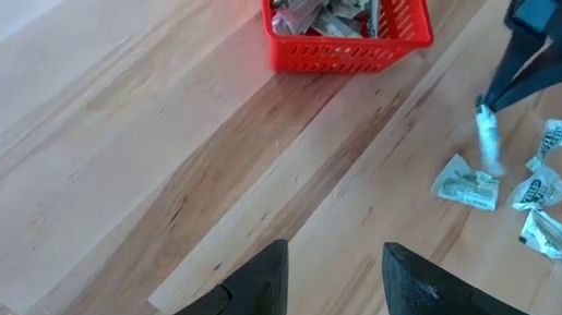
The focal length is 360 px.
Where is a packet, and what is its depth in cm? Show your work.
Position in the image: (464, 185)
Opposite edges: (441, 172), (497, 200)
Span in the image = √((497 − 441)² + (200 − 172)²) = 63 px
Physical span ≈ 5.2 cm
Depth = focal length × physical span / span in the image = 360 × 5.2 / 63 = 29.7 cm
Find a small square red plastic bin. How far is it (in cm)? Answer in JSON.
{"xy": [301, 53], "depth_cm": 23.3}
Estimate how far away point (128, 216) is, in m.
0.218
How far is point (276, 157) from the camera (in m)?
0.250
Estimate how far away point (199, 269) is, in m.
0.221
